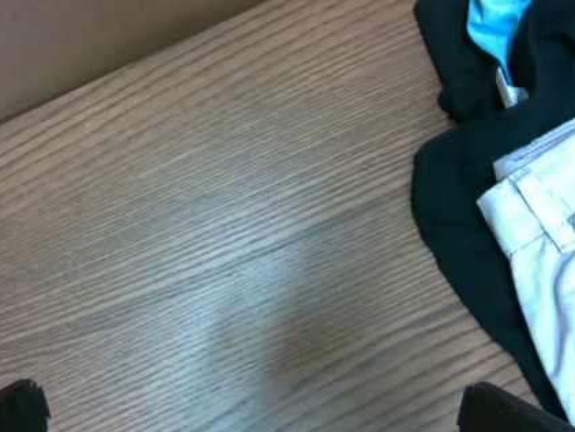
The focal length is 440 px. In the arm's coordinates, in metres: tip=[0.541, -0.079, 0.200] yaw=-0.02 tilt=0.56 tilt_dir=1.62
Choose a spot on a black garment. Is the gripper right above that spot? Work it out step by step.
Black garment: pixel (474, 232)
Spot straight below the gripper: (266, 334)
Error right in the picture ≈ 0.136 m
Error up in the picture ≈ 0.067 m
Picture right, in the arm's axes = (cos(yaw), sin(yaw)) = (cos(-0.02), sin(-0.02)) = (1.000, -0.020)
Picture up, in the arm's axes = (-sin(yaw), cos(yaw)) = (0.020, 1.000)
Move = error right * picture right + error up * picture up = 0.136 * (1.000, -0.020) + 0.067 * (0.020, 1.000) = (0.137, 0.064) m
Goal = tip + move = (0.541, -0.079) + (0.137, 0.064) = (0.678, -0.015) m
Distance to move = sqrt(0.137^2 + 0.064^2) = 0.151 m
Lined up (within 0.02 m)? 0.151 >= 0.02, so no
